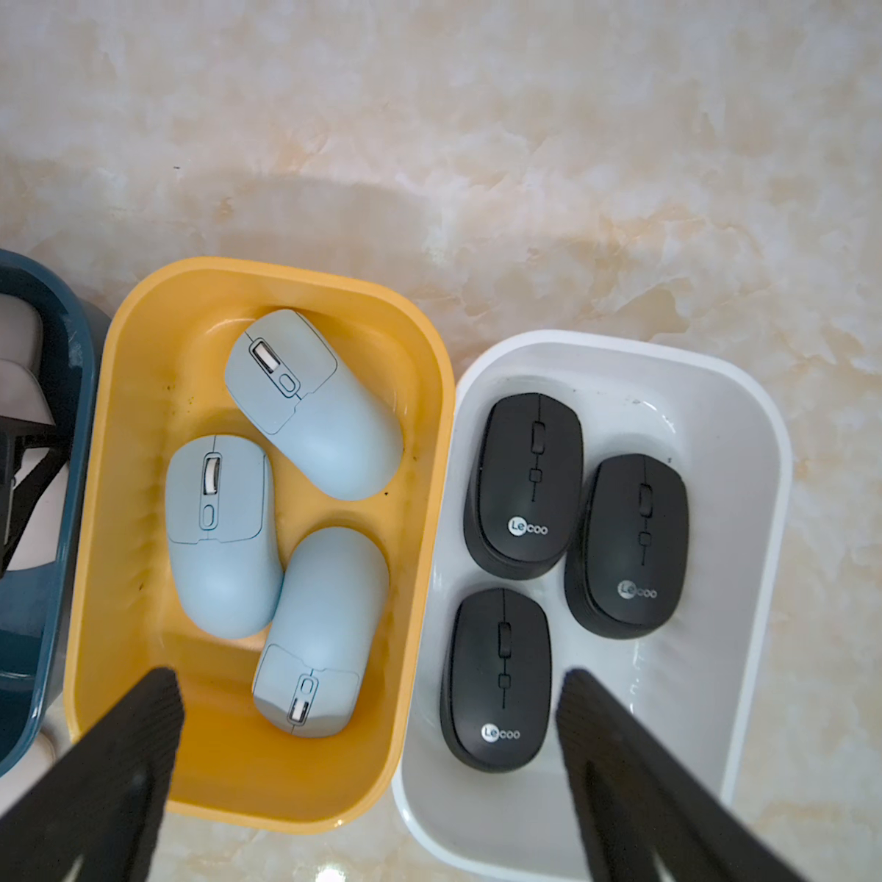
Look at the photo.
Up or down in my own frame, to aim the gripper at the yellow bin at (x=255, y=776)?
Down
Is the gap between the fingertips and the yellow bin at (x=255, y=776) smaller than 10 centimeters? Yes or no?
No
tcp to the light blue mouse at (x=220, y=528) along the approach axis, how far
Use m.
Approximately 0.143 meters
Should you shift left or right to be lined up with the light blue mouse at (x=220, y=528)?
Left
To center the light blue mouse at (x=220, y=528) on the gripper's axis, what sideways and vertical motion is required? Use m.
Left 0.080 meters / down 0.069 meters
